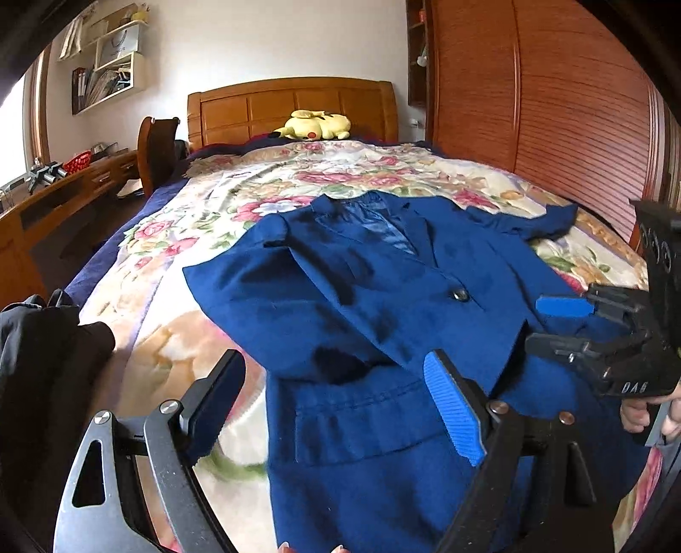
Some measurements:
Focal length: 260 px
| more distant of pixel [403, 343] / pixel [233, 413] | pixel [403, 343] |
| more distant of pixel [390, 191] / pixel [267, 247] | pixel [390, 191] |
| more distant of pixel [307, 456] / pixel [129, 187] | pixel [129, 187] |
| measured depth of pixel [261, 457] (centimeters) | 14.3 |
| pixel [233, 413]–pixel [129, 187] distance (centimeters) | 135.6 |
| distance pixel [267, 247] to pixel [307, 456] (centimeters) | 19.8 |
